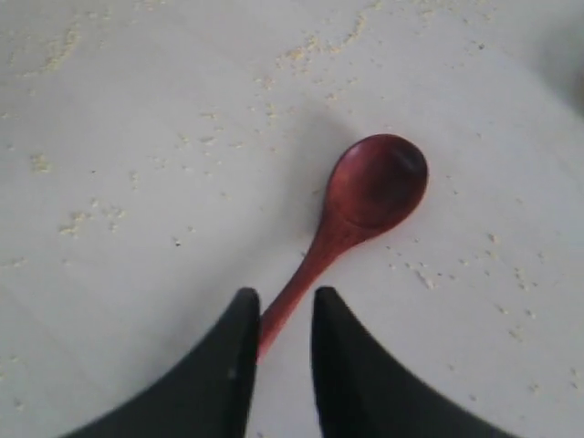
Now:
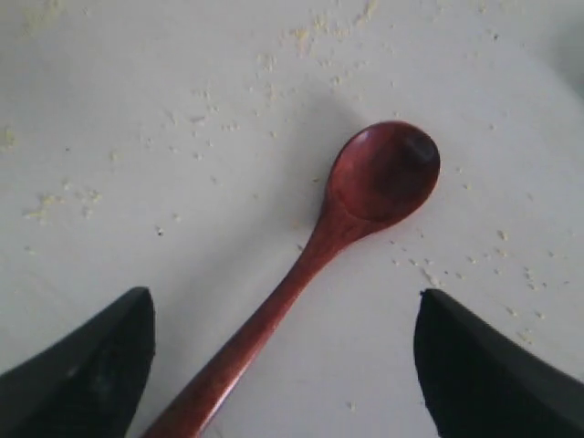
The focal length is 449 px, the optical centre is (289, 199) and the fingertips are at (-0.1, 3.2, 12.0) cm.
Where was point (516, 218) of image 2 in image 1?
[506, 222]
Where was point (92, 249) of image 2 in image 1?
[119, 260]
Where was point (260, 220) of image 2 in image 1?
[266, 230]
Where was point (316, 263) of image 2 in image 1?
[317, 268]
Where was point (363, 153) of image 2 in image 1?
[357, 166]
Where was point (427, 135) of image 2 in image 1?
[415, 147]
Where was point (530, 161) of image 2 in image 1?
[518, 167]
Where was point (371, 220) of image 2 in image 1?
[366, 227]
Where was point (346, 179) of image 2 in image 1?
[342, 190]
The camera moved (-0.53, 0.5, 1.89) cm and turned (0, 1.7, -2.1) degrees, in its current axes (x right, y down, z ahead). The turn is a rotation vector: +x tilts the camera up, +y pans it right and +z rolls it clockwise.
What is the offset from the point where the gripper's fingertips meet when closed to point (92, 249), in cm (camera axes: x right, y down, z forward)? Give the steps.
Match in image 1: (119, 260)
Lens distortion: small
With the camera's turn undone = (119, 260) rotated by (0, -1.7, 2.1) degrees = (101, 254)
Shift in x = 101 − 92 = 9 px, too small to triangulate
Estimated depth ≈ 17.7 cm
Right of the camera = (x − centre x) × depth ÷ focal length = (92 − 289) × 17.7 ÷ 449 = -7.8 cm
Down from the camera = (y − centre y) × depth ÷ focal length = (249 − 199) × 17.7 ÷ 449 = 2.0 cm
From the fingertips = (right, down, depth) − fingertips = (-7.8, 2.0, 17.7) − (-0.1, 3.2, 12.0) = (-7.7, -1.2, 5.7) cm
Between the fingers? no
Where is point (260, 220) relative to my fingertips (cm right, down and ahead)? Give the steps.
Match in image 1: (266, 230)
Lens distortion: small
With the camera's turn undone = (266, 230) rotated by (0, -1.7, 2.1) degrees = (251, 229)
Shift in x = 251 − 260 = -9 px, too small to triangulate
Estimated depth ≈ 18.9 cm
Right of the camera = (x − centre x) × depth ÷ focal length = (260 − 289) × 18.9 ÷ 449 = -1.2 cm
Down from the camera = (y − centre y) × depth ÷ focal length = (220 − 199) × 18.9 ÷ 449 = 0.9 cm
From the fingertips = (right, down, depth) − fingertips = (-1.2, 0.9, 18.9) − (-0.1, 3.2, 12.0) = (-1.1, -2.3, 6.9) cm
Between the fingers? no
